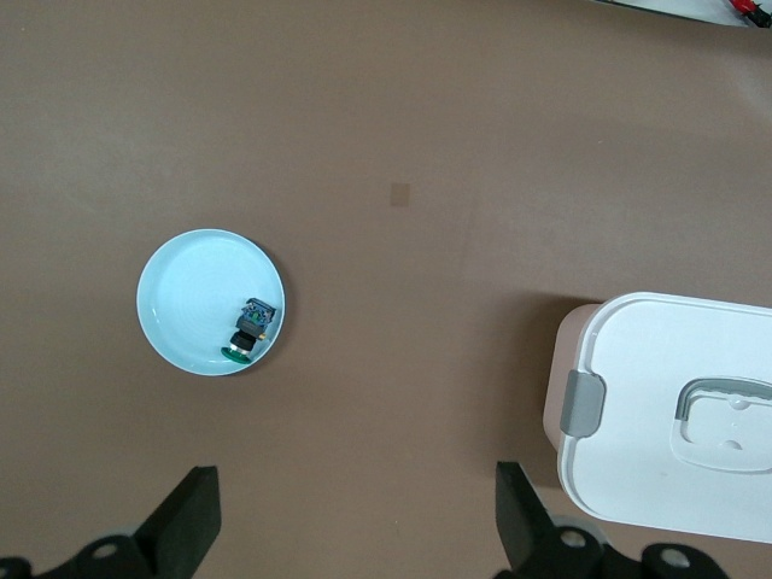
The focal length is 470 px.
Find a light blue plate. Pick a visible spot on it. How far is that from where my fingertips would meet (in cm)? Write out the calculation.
Where the fingertips would meet: at (360, 471), depth ~ 16.4 cm
Light blue plate: at (202, 276), depth ~ 59.8 cm
Ahead = object depth - fingertip depth = 59.8 - 16.4 = 43.4 cm
Right of the fingertips ~ -23.1 cm
Down from the fingertips ~ -8.5 cm
Distance = sqrt(ahead**2 + right**2 + down**2) = sqrt(43.4**2 + (-23.1)**2 + (-8.5)**2) = 49.9 cm
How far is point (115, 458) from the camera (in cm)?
61.3
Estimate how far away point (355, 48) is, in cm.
58.2
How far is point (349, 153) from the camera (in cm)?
59.1
